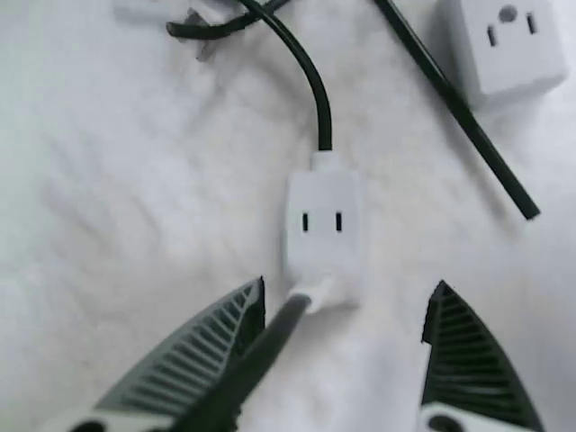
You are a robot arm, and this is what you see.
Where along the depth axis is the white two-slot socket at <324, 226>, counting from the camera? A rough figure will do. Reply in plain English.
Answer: In this image, the depth of the white two-slot socket at <324, 226> is roughly 151 millimeters.
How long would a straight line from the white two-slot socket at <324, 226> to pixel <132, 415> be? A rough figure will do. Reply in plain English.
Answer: In the real scene, the white two-slot socket at <324, 226> and pixel <132, 415> are separated by 93 millimeters, point to point.
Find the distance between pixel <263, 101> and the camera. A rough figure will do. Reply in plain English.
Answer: From the viewpoint of this photo, pixel <263, 101> is 168 millimeters away.
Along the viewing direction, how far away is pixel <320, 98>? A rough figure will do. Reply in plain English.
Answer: Along the camera's viewing axis, pixel <320, 98> is 157 millimeters out.
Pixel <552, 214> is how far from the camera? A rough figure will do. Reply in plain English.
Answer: In camera coordinates, pixel <552, 214> has a depth of 146 millimeters.
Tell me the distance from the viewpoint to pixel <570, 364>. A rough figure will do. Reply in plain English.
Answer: The z-distance from the camera to pixel <570, 364> is 145 millimeters.
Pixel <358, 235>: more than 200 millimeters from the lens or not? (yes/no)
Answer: No.
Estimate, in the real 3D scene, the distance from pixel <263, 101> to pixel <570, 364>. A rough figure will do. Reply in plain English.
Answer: Pixel <570, 364> lies at a distance from pixel <263, 101> of about 152 millimeters.
